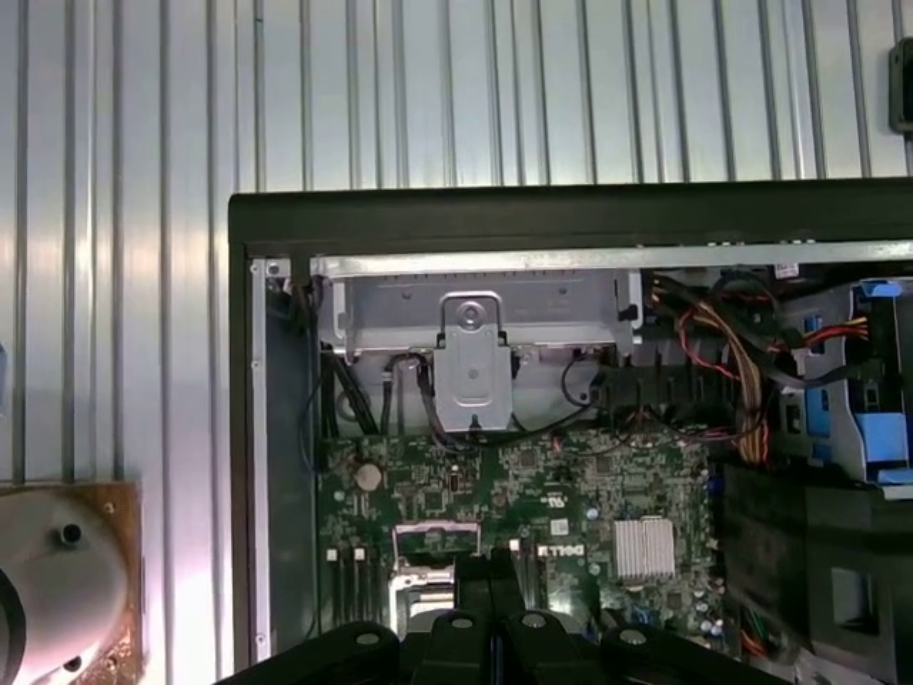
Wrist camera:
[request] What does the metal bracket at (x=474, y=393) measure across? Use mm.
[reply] 49
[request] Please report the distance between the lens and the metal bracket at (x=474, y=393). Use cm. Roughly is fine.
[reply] 36
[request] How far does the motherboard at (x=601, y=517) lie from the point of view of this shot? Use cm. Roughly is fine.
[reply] 44
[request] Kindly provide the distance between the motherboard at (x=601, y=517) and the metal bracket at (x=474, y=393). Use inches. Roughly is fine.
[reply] 6
